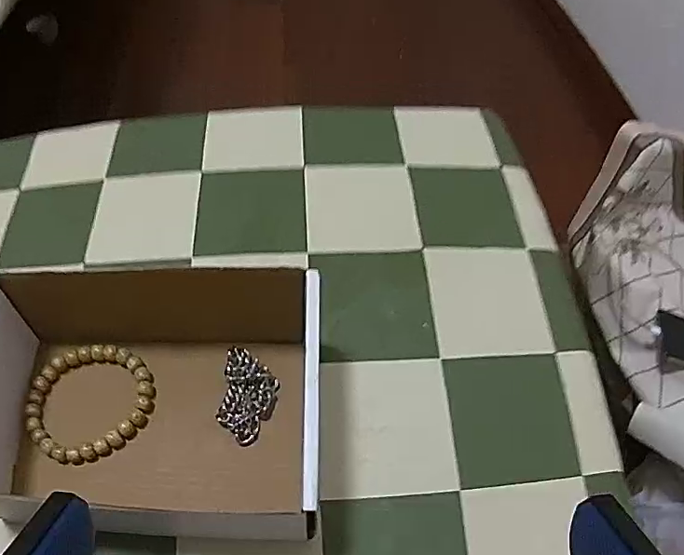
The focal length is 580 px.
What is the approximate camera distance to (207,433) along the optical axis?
29.5 centimetres

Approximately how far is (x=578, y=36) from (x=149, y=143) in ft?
4.059

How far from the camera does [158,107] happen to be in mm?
1120

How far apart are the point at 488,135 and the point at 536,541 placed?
31.1cm

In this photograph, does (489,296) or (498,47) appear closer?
(489,296)

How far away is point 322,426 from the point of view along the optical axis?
0.302m

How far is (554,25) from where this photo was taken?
4.522ft

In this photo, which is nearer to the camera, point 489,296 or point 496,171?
point 489,296

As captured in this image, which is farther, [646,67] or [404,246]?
[646,67]

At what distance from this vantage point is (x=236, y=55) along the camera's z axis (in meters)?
1.236

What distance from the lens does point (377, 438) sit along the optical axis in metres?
0.299

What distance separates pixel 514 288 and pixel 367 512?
0.566 ft

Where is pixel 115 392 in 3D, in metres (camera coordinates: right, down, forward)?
(-0.129, 0.064, 0.304)

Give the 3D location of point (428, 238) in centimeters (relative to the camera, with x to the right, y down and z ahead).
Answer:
(5.7, -2.6, 37.9)

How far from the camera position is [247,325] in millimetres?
312

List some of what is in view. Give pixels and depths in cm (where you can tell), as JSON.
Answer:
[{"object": "wooden bead bracelet", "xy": [91, 404]}, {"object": "bunched silver chain", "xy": [246, 406]}, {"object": "open cardboard box", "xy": [307, 390], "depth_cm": 23.8}, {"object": "green-and-white checkered table", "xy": [381, 446], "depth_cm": 29.7}]

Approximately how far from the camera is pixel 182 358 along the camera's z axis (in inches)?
12.56

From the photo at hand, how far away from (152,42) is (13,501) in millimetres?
1298
